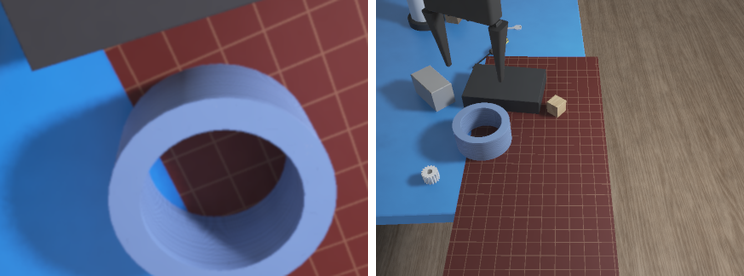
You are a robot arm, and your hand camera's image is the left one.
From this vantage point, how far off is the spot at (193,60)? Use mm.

271 millimeters.

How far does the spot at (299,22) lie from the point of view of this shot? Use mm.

263 millimeters.

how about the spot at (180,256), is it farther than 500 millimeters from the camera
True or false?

False.

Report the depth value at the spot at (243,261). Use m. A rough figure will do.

0.27 meters.

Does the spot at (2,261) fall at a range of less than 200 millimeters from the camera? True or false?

False.

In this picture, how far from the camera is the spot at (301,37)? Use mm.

266 millimeters.

